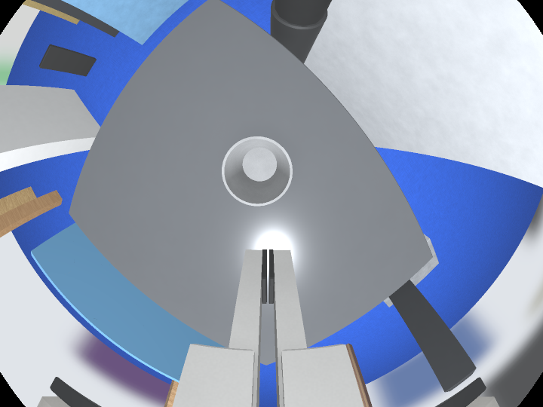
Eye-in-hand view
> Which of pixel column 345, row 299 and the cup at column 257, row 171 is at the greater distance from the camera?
That would be pixel column 345, row 299.
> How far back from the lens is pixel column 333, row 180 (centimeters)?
Pixel column 333, row 180 sits about 30.7 cm away.
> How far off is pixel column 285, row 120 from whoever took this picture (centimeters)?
27.7 cm from the camera.
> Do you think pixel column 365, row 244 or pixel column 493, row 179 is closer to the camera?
Pixel column 365, row 244 is in front.
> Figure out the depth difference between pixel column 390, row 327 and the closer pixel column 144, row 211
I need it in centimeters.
Roughly 150.9 cm.
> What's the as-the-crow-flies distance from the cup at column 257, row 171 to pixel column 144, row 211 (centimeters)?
Roughly 22.6 cm.
